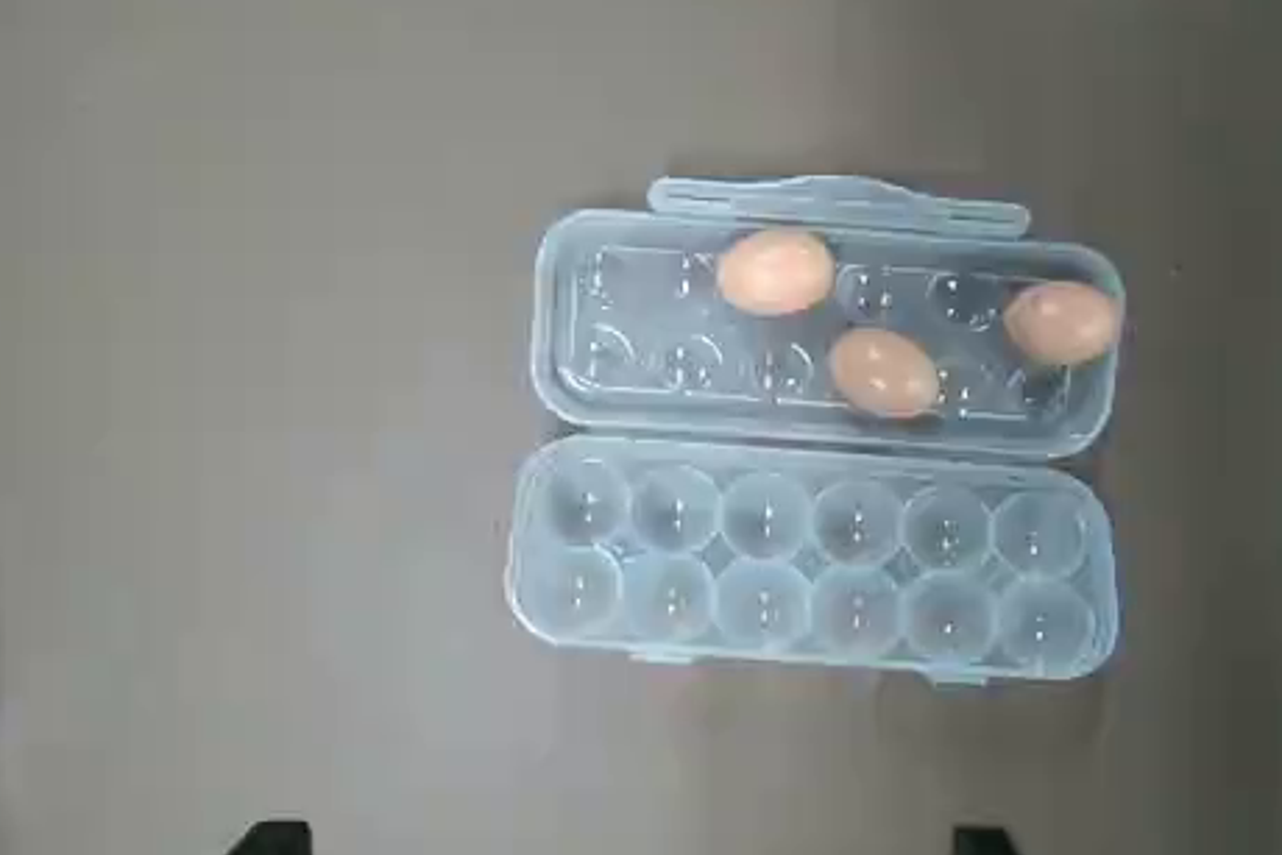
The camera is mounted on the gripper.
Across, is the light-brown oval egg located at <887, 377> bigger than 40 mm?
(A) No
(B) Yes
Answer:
B
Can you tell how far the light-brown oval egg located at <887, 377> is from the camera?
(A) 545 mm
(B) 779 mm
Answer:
A
